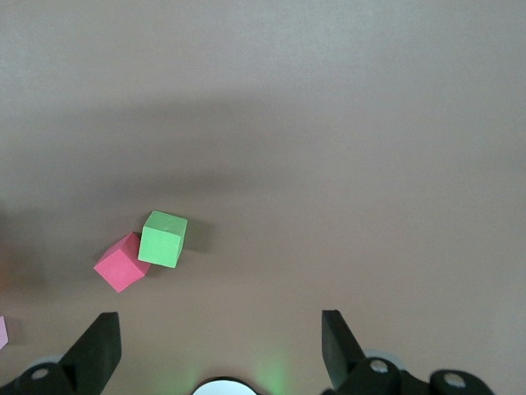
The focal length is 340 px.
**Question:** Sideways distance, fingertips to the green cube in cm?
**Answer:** left: 10.8cm

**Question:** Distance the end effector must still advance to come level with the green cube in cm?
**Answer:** 36.0cm

